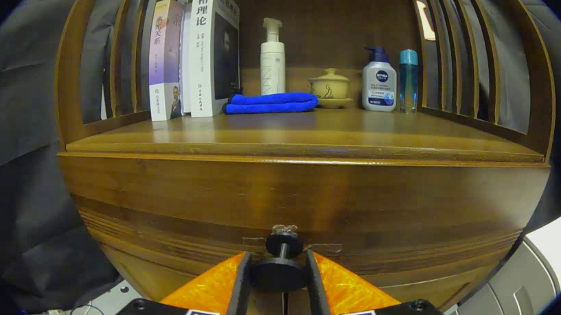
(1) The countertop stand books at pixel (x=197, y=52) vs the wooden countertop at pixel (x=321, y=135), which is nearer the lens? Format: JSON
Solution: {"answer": "wooden countertop"}
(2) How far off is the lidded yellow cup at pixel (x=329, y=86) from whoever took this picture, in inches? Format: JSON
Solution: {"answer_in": 14.3}
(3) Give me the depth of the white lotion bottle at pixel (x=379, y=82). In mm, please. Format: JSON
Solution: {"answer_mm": 350}
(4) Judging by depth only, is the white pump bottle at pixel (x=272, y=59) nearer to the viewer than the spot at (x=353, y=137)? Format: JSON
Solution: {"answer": false}
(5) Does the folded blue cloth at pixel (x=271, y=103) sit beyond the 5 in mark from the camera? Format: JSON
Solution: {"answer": true}
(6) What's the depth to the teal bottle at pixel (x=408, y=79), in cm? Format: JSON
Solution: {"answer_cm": 34.6}
